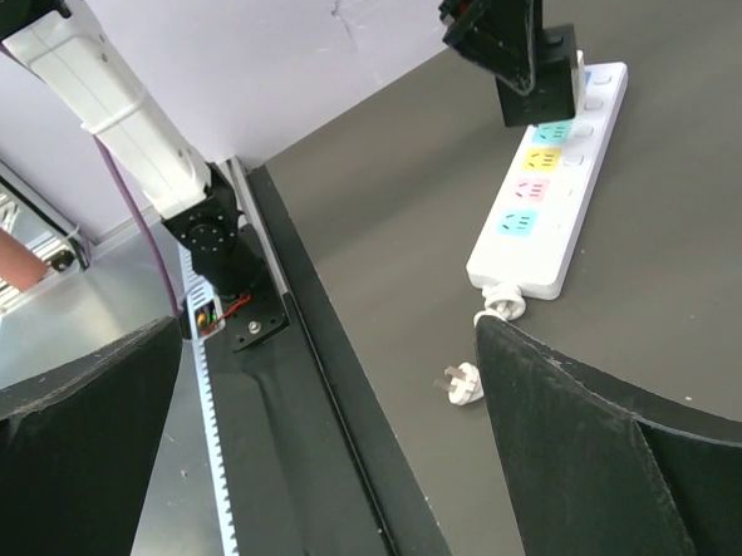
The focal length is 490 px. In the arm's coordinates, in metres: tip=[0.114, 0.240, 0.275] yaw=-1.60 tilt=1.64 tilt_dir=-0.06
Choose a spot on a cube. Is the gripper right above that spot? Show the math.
Cube: pixel (539, 84)
Where the gripper would land: (492, 545)
Error right in the picture ≈ 0.128 m
Error up in the picture ≈ 0.292 m
Picture right, in the arm's axes = (cos(yaw), sin(yaw)) = (cos(-1.60), sin(-1.60)) = (-0.029, -1.000)
Picture up, in the arm's axes = (-sin(yaw), cos(yaw)) = (1.000, -0.029)
Move = error right × picture right + error up × picture up = 0.128 × (-0.029, -1.000) + 0.292 × (1.000, -0.029) = (0.288, -0.136) m
Target = tip + move = (0.114, 0.240) + (0.288, -0.136) = (0.402, 0.104) m
Length of the move = √(0.288² + (-0.136)²) = 0.318 m
Lined up (within 0.02 m)? 0.318 ≥ 0.02, so no
